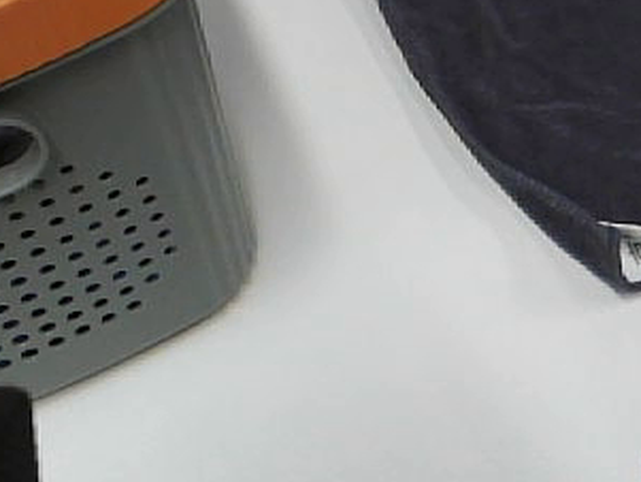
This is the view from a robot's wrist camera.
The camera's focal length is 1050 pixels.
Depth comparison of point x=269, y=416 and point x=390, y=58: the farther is point x=390, y=58.
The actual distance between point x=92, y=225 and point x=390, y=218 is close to 0.147 m.
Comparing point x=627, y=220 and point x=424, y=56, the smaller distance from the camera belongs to point x=627, y=220.
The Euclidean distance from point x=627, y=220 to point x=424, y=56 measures 0.138 m.
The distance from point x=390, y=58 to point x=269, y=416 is 0.204 m.
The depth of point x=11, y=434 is 0.112 m.
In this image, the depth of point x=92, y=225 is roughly 0.363 m.
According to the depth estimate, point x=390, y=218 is 0.462 m from the camera.
